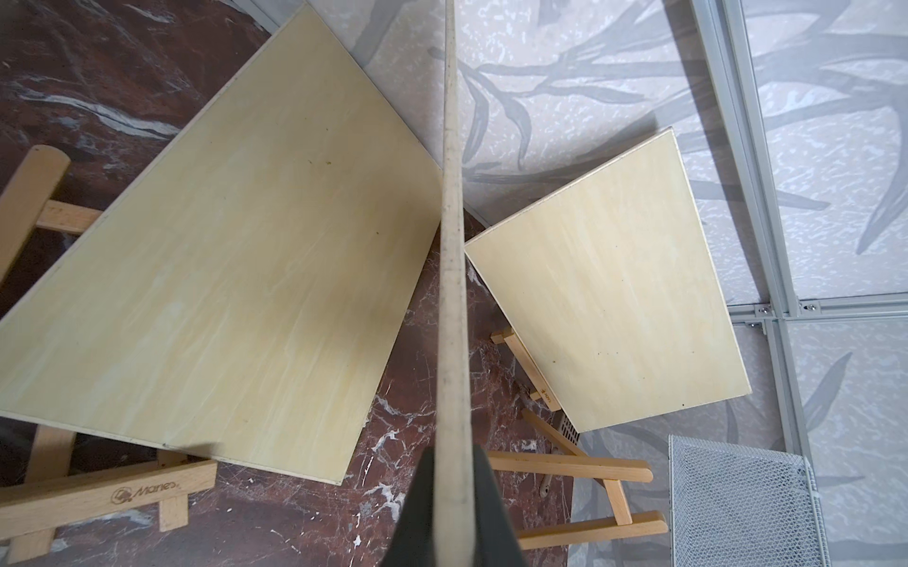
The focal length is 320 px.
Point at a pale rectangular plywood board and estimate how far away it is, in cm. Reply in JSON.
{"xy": [206, 329], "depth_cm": 27.0}
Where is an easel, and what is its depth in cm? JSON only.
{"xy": [159, 481], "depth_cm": 24.1}
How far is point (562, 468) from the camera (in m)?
0.379
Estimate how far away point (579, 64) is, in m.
0.373
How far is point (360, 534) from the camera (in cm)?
38.1
